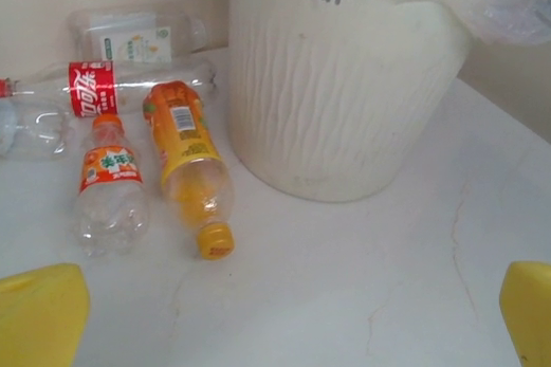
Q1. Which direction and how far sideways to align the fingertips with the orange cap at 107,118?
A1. left 19 cm

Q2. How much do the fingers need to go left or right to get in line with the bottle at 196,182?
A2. left 9 cm

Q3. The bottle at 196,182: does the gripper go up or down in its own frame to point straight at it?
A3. down

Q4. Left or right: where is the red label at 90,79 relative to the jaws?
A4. left

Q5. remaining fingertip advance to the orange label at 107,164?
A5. 25 cm

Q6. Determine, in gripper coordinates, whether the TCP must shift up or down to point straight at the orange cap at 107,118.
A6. down

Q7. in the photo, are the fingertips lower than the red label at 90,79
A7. yes

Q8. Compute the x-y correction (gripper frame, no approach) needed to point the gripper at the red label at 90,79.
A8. left 22 cm; down 7 cm

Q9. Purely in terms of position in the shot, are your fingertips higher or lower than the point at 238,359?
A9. higher

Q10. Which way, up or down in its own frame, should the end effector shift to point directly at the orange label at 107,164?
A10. down

